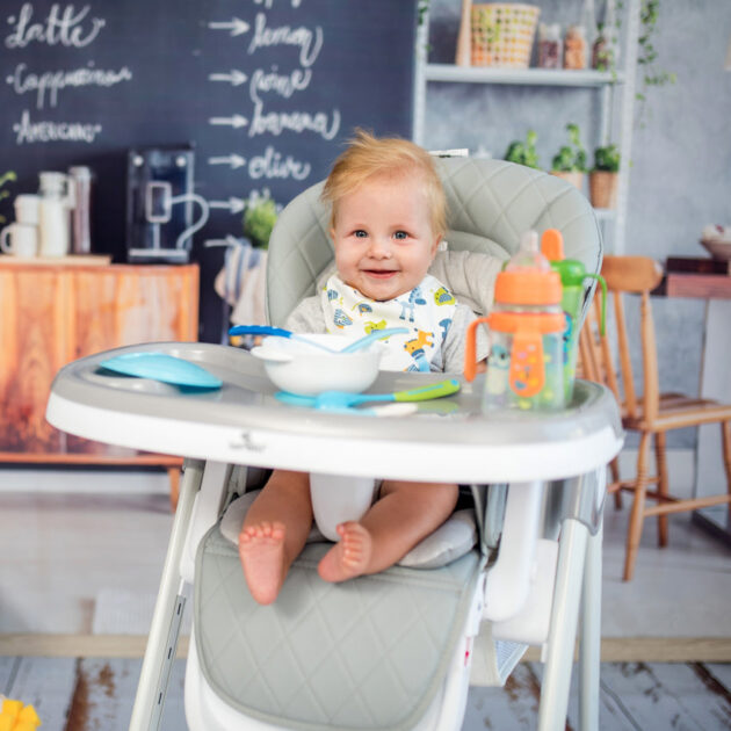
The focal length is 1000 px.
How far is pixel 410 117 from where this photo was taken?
3.35 m

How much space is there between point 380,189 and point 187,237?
1860mm

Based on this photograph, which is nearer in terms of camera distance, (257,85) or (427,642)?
(427,642)

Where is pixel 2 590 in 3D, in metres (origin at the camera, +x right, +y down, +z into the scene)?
(-0.90, 0.56, 2.50)

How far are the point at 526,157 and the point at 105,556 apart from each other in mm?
1846

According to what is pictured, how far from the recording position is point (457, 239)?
5.49 ft

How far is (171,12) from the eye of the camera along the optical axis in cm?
327

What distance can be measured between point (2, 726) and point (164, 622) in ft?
0.91

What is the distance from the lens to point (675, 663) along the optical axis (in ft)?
7.20

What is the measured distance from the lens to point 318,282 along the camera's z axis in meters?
1.70

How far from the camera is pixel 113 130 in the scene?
333cm

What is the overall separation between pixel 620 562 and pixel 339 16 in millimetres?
1951

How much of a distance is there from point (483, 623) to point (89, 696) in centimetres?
101

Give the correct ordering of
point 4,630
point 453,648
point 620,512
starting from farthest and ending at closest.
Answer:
point 620,512, point 4,630, point 453,648

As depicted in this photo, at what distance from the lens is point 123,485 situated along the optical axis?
3486 mm

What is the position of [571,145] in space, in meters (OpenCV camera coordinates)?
(0.74, -0.80, 3.63)

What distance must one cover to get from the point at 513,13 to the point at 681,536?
1.78 meters

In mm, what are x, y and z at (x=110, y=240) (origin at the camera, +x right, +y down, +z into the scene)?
(-856, -419, 3373)

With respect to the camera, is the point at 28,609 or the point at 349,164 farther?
the point at 28,609

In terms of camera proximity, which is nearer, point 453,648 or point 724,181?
point 453,648

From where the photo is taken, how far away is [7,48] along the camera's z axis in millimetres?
3266

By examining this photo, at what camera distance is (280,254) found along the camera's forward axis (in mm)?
1685

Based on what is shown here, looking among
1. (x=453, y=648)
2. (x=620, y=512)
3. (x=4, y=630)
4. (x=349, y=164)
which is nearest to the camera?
(x=453, y=648)
